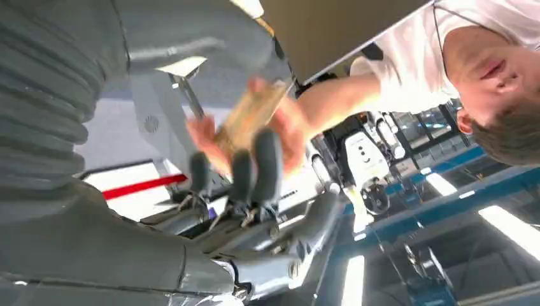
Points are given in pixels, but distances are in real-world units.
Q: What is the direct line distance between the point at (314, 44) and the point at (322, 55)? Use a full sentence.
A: The vector from the point at (314, 44) to the point at (322, 55) has a length of 1.7 centimeters.
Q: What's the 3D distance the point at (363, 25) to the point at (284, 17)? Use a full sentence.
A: A string stretched from the point at (363, 25) to the point at (284, 17) would measure 9.2 centimeters.
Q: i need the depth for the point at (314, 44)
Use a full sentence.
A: From the lens, the point at (314, 44) is about 29.1 centimeters away.
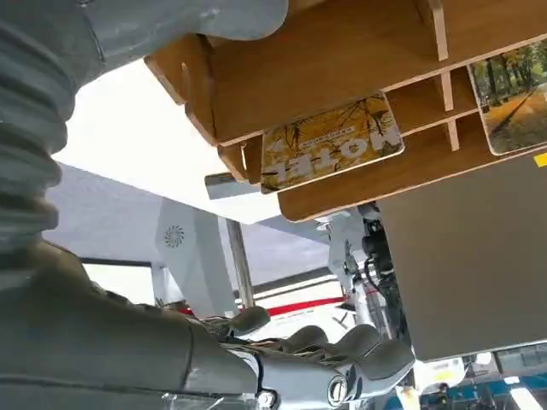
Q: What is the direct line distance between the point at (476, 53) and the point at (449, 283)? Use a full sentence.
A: The vector from the point at (476, 53) to the point at (449, 283) has a length of 22.6 centimeters.
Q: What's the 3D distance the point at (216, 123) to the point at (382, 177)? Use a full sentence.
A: A string stretched from the point at (216, 123) to the point at (382, 177) would measure 8.8 centimeters.
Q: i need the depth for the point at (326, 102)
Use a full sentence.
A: From the lens, the point at (326, 102) is about 15.3 centimeters away.
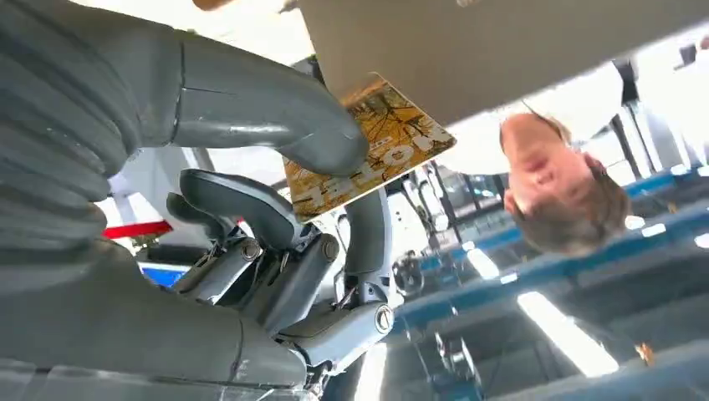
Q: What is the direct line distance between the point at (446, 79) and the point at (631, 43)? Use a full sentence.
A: The vector from the point at (446, 79) to the point at (631, 43) has a length of 16.2 centimeters.
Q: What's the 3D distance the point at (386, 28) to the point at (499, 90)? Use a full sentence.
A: A string stretched from the point at (386, 28) to the point at (499, 90) would measure 13.8 centimeters.
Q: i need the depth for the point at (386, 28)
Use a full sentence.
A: From the lens, the point at (386, 28) is about 38.3 centimeters away.
